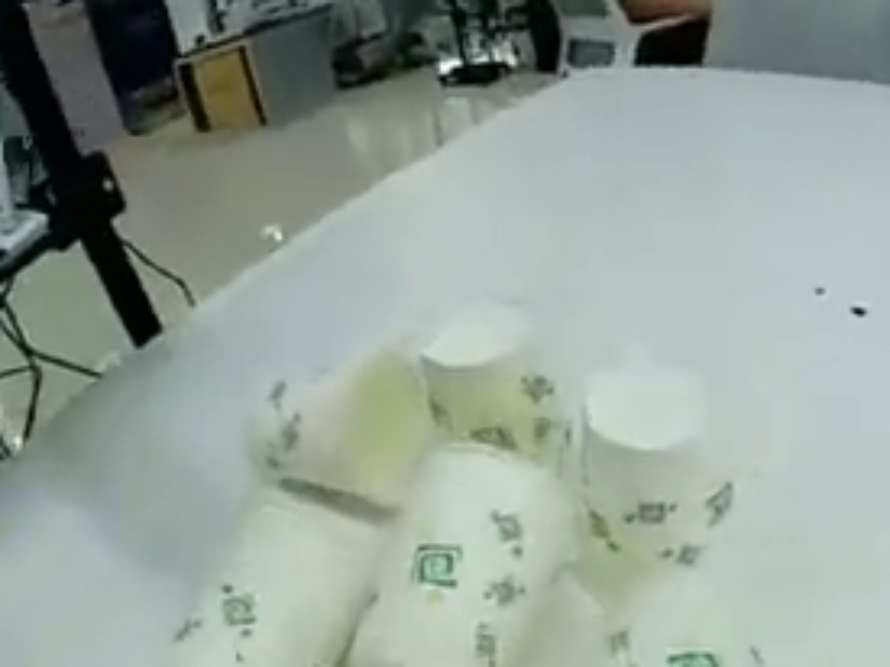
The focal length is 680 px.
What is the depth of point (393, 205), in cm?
66.3
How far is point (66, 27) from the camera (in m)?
4.484
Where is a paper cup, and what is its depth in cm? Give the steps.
Pixel: (483, 535)
Opposite edges: (388, 545), (533, 617)
Size in the image = sqrt((533 - 388)**2 + (617 - 545)**2) = 162 px
Real size ~ 5.6 cm
Distance = focal length * real size / size in the image = 680 * 5.6 / 162 = 23.5 cm
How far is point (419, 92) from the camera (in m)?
4.216
